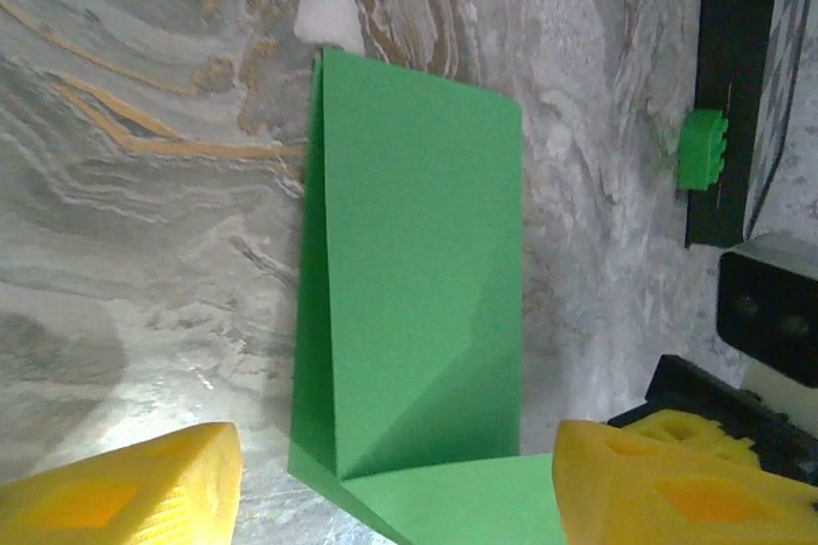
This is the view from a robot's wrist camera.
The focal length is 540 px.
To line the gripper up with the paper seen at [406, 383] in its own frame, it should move 0.1 inches right and 1.1 inches down.
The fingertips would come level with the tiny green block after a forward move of 11.8 inches.
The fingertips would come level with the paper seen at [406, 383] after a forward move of 2.0 inches.
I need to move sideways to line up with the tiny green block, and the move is 8.4 inches right.
